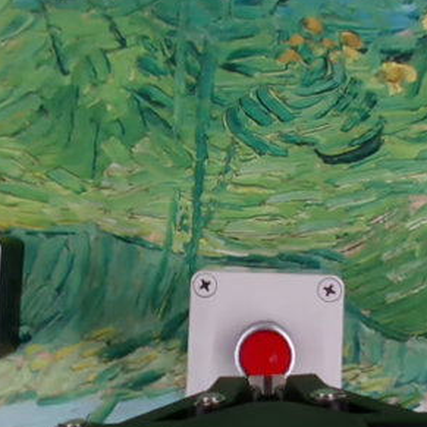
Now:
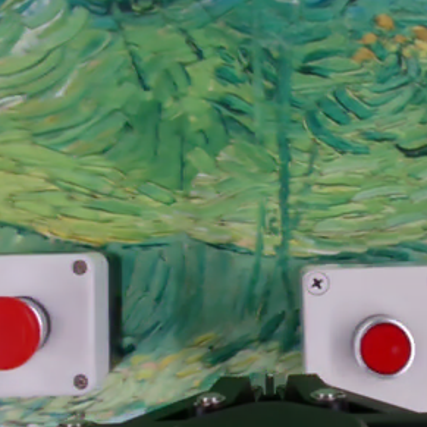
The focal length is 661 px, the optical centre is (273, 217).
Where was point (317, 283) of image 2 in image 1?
[205, 285]
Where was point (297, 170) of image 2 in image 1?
[213, 168]
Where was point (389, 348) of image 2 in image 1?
[268, 356]
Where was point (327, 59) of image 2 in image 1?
[253, 58]
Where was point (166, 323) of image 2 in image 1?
[65, 314]
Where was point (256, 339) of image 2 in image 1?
[157, 337]
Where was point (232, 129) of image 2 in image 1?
[150, 121]
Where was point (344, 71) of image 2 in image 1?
[268, 71]
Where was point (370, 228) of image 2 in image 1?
[282, 232]
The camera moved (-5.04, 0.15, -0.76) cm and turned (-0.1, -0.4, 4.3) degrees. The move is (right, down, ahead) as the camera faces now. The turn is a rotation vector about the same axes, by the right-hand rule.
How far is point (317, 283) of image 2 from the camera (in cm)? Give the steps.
Match in image 1: (205, 285)
Lens distortion: small
With the camera's turn undone = (205, 285) rotated by (0.1, 0.4, -4.3) degrees = (215, 289)
Parallax in x = 215 - 317 = -102 px
Pixels from centre = 215 - 273 = -58 px
Depth = (focal length × move right - pixels from centre × move ahead) / parallax = (661 × (-5.04) - (-58) × (-0.76)) / (-102) = (-3331.44 - 44.08) / (-102) = -3375.52 / (-102) = 33.1 cm
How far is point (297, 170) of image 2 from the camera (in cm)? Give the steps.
Match in image 1: (213, 168)
Lens distortion: small
With the camera's turn undone = (213, 168) rotated by (0.1, 0.4, -4.3) degrees = (214, 171)
Parallax in x = 214 - 297 = -83 px
Pixels from centre = 214 - 273 = -59 px
Depth = (focal length × move right - pixels from centre × move ahead) / parallax = (661 × (-5.04) - (-59) × (-0.76)) / (-83) = (-3331.44 - 44.84) / (-83) = -3376.28 / (-83) = 40.7 cm
